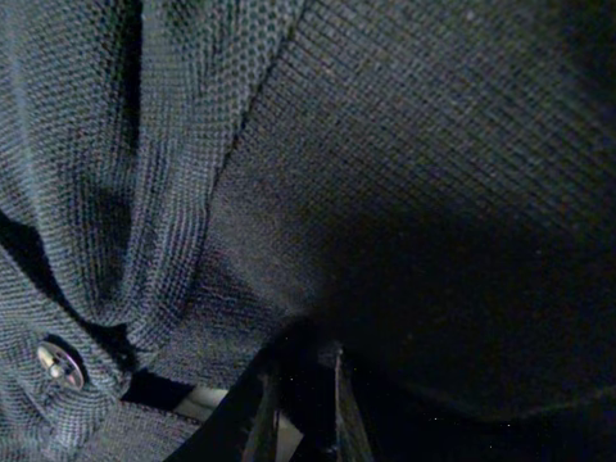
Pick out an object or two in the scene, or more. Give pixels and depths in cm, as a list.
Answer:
- black shirt [444, 193]: 7.0 cm

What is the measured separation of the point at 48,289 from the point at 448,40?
111mm

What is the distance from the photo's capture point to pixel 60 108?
8.4 cm

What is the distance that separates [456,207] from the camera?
0.070 m

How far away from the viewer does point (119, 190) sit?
92 mm

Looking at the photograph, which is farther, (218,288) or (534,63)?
(218,288)

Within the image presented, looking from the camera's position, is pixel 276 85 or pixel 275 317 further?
pixel 275 317

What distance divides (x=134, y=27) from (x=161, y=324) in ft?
0.210

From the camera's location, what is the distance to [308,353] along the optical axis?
0.093 metres

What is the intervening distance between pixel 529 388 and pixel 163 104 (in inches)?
3.52

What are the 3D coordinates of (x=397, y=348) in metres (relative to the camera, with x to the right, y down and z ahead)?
(0.018, 0.024, 0.085)

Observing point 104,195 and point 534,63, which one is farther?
point 104,195

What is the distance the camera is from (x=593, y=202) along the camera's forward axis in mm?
65

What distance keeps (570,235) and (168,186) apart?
0.076 meters

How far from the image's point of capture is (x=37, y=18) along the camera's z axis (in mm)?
81

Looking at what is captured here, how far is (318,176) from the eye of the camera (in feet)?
0.250

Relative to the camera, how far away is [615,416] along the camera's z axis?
7.9 cm

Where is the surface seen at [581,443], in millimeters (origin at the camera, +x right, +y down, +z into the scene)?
(56, 43, 83)
